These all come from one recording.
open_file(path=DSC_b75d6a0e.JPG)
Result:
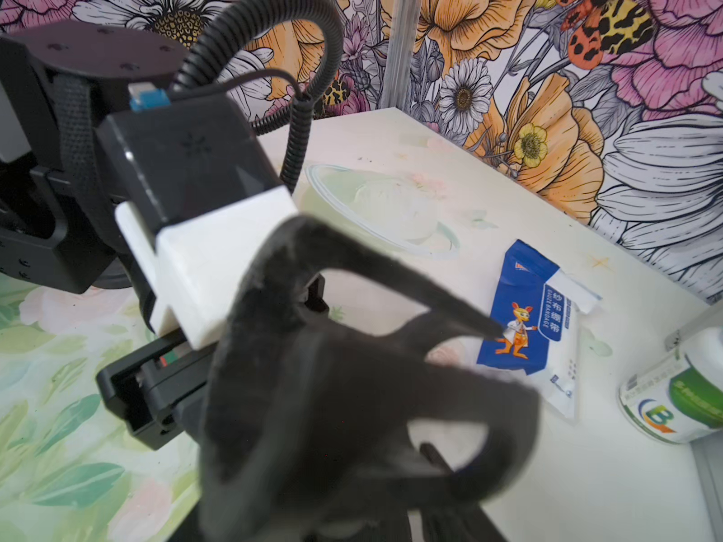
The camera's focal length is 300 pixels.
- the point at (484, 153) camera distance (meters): 0.61
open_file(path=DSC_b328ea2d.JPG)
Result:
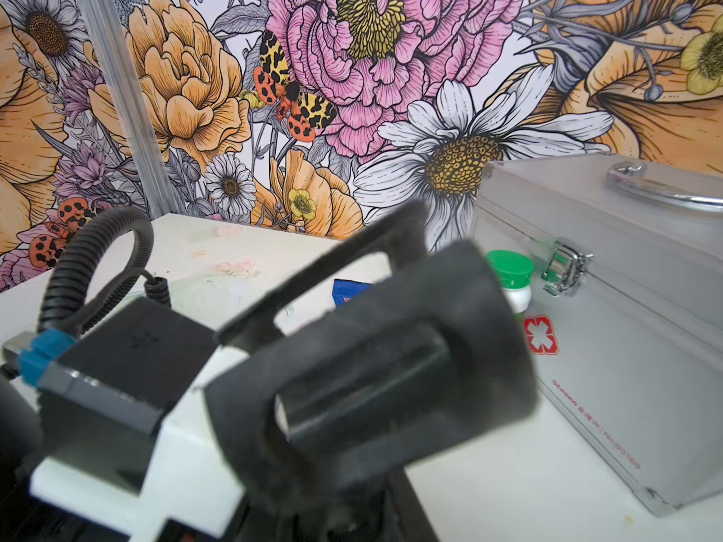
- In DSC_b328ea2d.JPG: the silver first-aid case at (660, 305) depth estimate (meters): 0.20
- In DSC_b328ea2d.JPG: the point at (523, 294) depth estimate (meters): 0.28
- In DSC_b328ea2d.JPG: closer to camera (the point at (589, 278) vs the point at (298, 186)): point at (589, 278)
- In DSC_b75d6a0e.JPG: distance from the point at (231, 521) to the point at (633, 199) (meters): 0.57
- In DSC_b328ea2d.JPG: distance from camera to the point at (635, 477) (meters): 0.23
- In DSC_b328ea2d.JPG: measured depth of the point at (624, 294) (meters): 0.22
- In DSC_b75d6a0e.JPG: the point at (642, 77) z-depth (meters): 0.41
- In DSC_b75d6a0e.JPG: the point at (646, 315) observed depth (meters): 0.35
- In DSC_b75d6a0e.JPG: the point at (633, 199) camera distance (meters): 0.45
